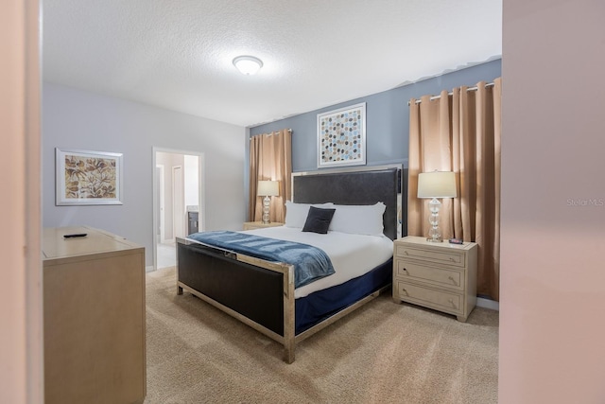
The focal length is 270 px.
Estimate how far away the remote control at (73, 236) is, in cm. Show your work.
Edge pixels: (63, 236), (87, 234)
Real size across the line of sight ≈ 17.0 cm
Size in the image = √((87 − 63)² + (236 − 234)²) = 24 px
Distance = focal length × real size ÷ size in the image = 270 × 17.0 ÷ 24 = 191.2 cm
